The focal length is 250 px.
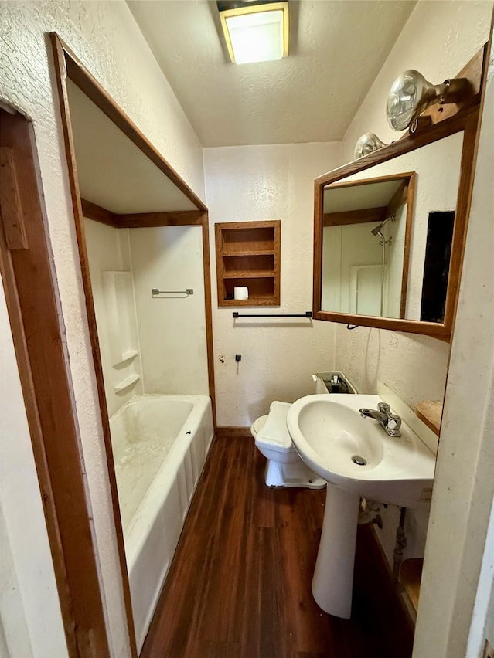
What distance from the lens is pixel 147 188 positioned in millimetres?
1544

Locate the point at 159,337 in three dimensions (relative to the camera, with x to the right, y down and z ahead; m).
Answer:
(-0.81, 0.08, 2.30)

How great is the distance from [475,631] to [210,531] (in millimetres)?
1432

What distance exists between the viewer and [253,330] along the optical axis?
2221 millimetres

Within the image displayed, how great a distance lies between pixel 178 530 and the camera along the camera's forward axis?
1407mm

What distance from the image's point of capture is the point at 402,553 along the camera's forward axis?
1.09 m

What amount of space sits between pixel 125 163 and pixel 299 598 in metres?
2.22

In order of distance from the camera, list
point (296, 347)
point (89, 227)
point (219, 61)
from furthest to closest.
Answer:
point (296, 347) > point (89, 227) > point (219, 61)

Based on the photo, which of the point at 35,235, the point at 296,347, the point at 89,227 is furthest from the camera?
the point at 296,347

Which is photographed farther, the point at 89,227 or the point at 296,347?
the point at 296,347

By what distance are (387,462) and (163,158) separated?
1593 mm

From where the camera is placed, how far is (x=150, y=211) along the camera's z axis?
2.05 m

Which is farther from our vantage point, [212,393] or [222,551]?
[212,393]

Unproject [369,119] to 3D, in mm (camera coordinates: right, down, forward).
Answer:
(707, -1213, 1429)

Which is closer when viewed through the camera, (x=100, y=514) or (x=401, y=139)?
(x=100, y=514)

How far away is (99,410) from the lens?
0.73m

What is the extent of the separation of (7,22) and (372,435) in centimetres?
155

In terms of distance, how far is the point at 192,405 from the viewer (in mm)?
2154

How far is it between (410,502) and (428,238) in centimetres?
89

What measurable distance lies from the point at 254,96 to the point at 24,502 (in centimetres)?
201

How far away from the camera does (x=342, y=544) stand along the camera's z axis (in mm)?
1035

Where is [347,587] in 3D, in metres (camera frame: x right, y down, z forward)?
(0.43, 1.10, 1.05)

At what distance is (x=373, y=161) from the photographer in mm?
1012
